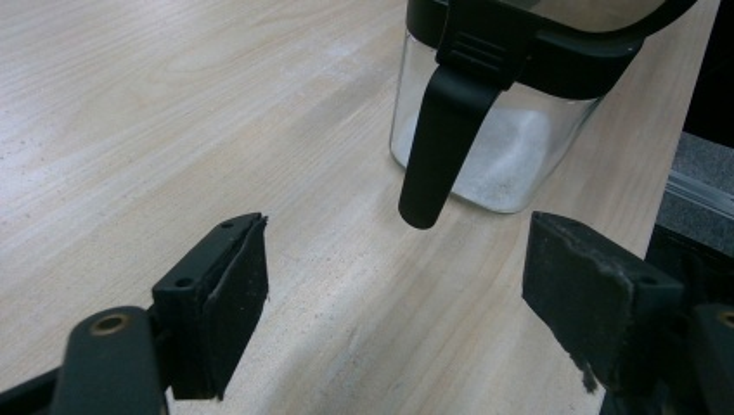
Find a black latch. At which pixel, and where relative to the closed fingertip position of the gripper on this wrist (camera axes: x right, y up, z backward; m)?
[437, 130], offset (0.011, 0.031, 0.001)

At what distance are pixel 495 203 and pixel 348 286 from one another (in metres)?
0.07

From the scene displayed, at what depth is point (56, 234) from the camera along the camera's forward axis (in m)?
0.15

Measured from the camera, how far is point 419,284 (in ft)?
0.49

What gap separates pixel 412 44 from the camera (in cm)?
13.3

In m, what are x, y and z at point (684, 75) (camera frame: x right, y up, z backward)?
(0.219, 0.092, -0.257)

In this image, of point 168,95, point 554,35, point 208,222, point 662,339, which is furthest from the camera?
point 168,95

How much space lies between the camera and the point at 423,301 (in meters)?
0.15

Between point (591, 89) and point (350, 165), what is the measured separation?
0.350 ft

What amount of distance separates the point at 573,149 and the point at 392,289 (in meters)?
0.13

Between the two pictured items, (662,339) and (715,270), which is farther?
(715,270)

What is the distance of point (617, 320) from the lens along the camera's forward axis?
0.07 meters

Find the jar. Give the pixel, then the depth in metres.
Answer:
[492, 146], 0.142 metres

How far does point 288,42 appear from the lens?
0.801 ft

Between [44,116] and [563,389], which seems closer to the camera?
[563,389]

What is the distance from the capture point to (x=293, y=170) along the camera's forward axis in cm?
18.0

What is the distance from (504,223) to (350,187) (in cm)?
7.3

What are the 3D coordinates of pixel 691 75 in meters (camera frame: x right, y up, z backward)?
(0.224, 0.092, -0.258)

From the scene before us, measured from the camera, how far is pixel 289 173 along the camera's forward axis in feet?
0.59
